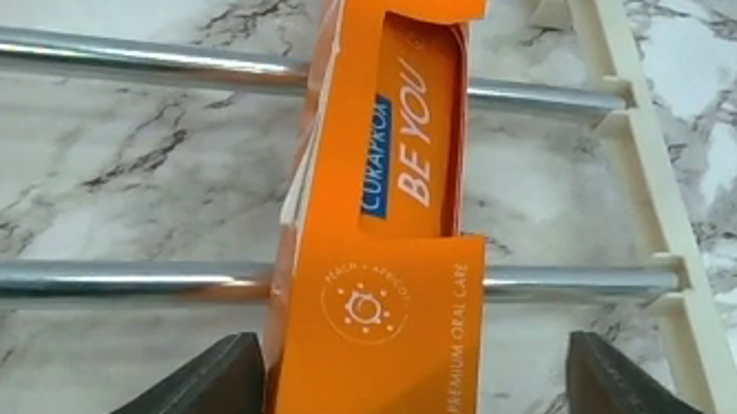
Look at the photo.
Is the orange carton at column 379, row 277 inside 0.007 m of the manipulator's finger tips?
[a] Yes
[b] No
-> b
